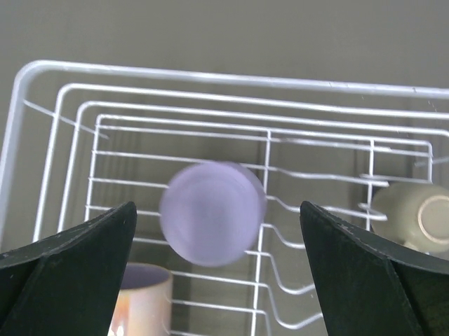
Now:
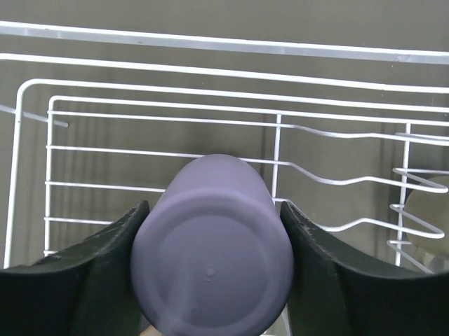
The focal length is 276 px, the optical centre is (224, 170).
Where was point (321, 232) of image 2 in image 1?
on the gripper
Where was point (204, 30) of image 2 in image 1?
[214, 68]
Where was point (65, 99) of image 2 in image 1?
[108, 117]
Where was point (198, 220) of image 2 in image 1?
[201, 175]
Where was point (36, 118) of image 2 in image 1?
[87, 130]
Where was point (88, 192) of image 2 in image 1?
[120, 186]
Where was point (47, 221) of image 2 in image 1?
[87, 208]
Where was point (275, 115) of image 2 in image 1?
[266, 132]
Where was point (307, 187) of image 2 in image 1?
[292, 188]
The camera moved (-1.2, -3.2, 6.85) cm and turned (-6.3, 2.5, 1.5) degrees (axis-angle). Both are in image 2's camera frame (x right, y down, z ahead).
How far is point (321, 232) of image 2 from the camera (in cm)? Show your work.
In image 1: it moves with the camera, so can't triangulate
Depth by eye ≈ 9.9 cm
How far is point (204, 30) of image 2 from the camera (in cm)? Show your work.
In image 1: (214, 68)
Lens distortion: small
Without the rotation = (214, 68) rotated by (6.3, -2.5, -1.5) degrees = (198, 32)
Parallax in x = 198 - 204 = -6 px, too small to triangulate
Depth by eye ≈ 24.9 cm
